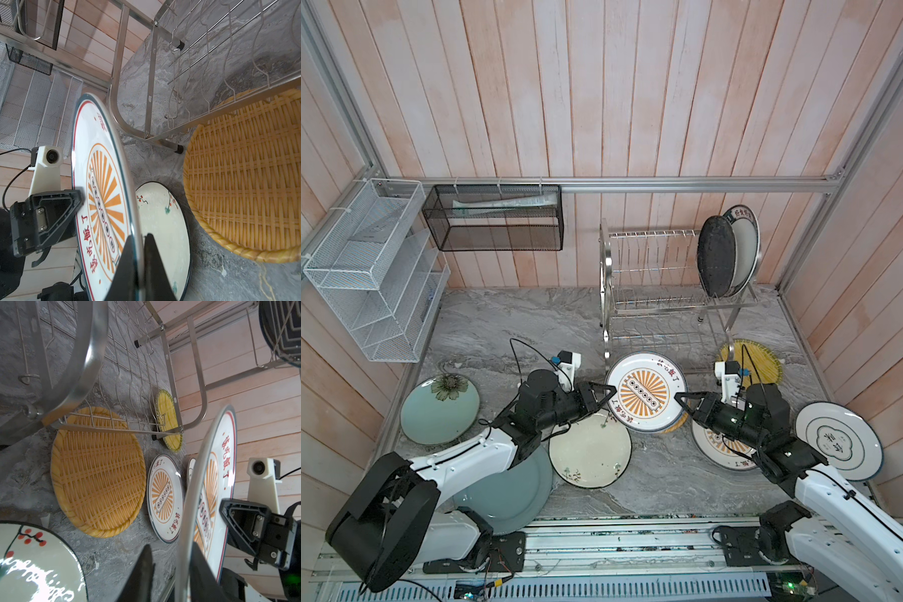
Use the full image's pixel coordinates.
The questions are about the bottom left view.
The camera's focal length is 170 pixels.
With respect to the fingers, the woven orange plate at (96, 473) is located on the left.
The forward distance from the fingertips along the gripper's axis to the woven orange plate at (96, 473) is 14.9 cm.
